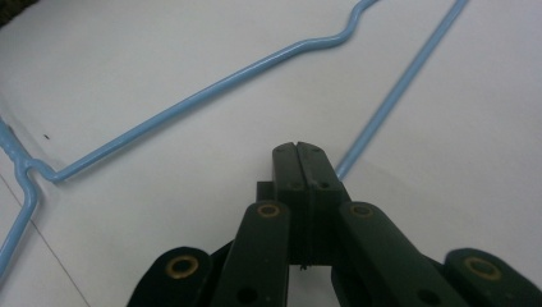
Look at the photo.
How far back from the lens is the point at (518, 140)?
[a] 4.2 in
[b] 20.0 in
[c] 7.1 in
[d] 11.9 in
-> a
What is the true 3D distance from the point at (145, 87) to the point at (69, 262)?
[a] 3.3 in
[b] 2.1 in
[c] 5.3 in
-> a
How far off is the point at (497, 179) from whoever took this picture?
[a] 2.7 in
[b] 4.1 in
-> b
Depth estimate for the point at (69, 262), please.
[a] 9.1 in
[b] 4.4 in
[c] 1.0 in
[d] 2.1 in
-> b
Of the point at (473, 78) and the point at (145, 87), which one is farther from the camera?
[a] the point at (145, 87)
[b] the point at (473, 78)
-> a
